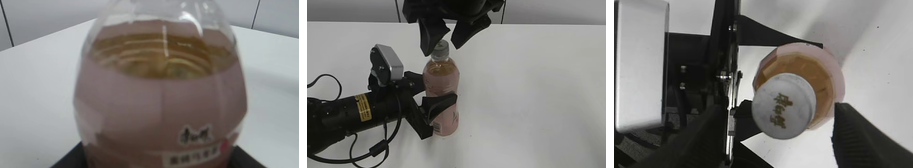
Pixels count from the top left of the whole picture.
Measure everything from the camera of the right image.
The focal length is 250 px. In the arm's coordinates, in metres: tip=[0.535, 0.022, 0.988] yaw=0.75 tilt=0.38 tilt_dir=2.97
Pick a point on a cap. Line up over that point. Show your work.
Cap: at (784, 105)
Going straight down, the gripper lands at: (779, 122)
Offset right in the picture ≈ 0.003 m
Offset up in the picture ≈ 0.008 m
Picture right, in the arm's axes = (cos(yaw), sin(yaw)) = (cos(0.75), sin(0.75)) = (0.732, 0.682)
Picture up, in the arm's axes = (-sin(yaw), cos(yaw)) = (-0.682, 0.732)
Move = offset right × picture right + offset up × picture up = 0.003 × (0.732, 0.682) + 0.008 × (-0.682, 0.732) = (-0.003, 0.008) m
New position = tip + move = (0.535, 0.022) + (-0.003, 0.008) = (0.532, 0.030) m
Length of the move = √((-0.003)² + 0.008²) = 0.009 m
Lined up to begin with (within 0.02 m)? 0.009 < 0.02, so yes
